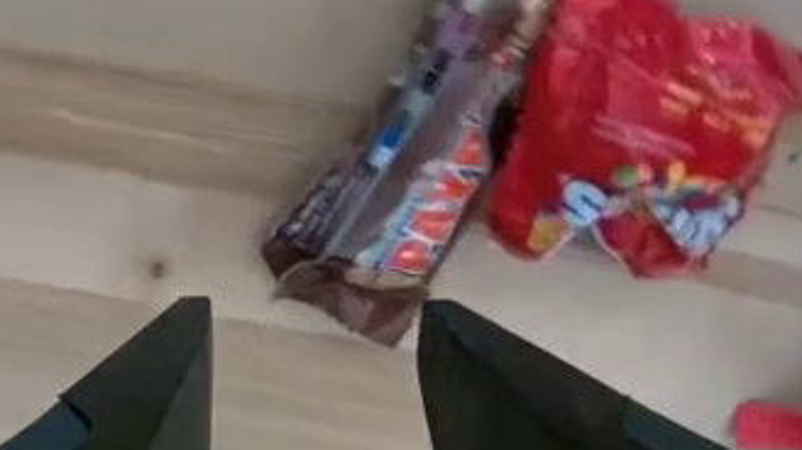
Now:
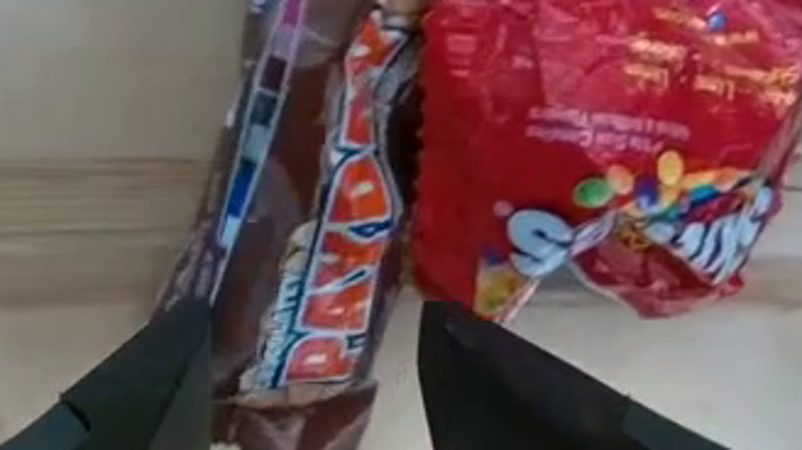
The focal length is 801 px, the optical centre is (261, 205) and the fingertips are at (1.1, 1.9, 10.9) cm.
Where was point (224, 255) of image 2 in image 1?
[376, 171]
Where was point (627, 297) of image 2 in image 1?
[626, 258]
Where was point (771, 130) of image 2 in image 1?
[747, 158]
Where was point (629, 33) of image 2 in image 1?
[668, 78]
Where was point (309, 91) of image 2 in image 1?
[462, 77]
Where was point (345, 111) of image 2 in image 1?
[481, 94]
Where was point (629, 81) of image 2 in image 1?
[662, 110]
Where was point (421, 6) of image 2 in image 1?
[540, 37]
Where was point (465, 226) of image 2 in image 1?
[535, 185]
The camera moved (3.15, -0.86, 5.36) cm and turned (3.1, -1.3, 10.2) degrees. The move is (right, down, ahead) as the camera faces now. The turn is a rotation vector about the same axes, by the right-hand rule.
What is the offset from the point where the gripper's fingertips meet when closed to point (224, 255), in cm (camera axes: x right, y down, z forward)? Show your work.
Match in image 1: (376, 171)
Lens distortion: small
Corrected for the turn = (376, 171) rotated by (-3.1, 1.3, -10.2) degrees = (390, 193)
Parallax in x = 390 - 224 = 166 px
Pixels from centre = 390 - 261 = 129 px
Depth = (focal length × move right - pixels from centre × move ahead) / parallax = (801 × 3.15 - 129 × 5.36) / 166 = (2523.15 - 691.44) / 166 = 1831.71 / 166 = 11.0 cm
Right of the camera = (x - centre x) × depth / focal length = (224 - 261) × 11.0 / 801 = -0.5 cm
Down from the camera = (y - centre y) × depth / focal length = (255 - 205) × 11.0 / 801 = 0.7 cm
Offset = (right, down, depth) - fingertips = (-0.5, 0.7, 11.0) - (1.1, 1.9, 10.9) = (-1.6, -1.2, 0.1) cm
Between the fingers? maybe
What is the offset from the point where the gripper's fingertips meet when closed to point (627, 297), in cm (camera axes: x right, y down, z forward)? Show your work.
Match in image 1: (626, 258)
Lens distortion: small
Corrected for the turn = (626, 258) rotated by (-3.1, 1.3, -10.2) degrees = (657, 234)
Parallax in y = 234 - 297 = -63 px
Pixels from centre = 234 - 205 = 29 px
Depth = (focal length × move down - pixels from centre × move ahead) / parallax = (801 × (-0.86) - 29 × 5.36) / (-63) = (-688.86 - 155.44) / (-63) = -844.3 / (-63) = 13.4 cm
Right of the camera = (x - centre x) × depth / focal length = (627 - 261) × 13.4 / 801 = 6.1 cm
Down from the camera = (y - centre y) × depth / focal length = (297 - 205) × 13.4 / 801 = 1.5 cm
Offset = (right, down, depth) - fingertips = (6.1, 1.5, 13.4) - (1.1, 1.9, 10.9) = (5.0, -0.4, 2.5) cm
Between the fingers? no
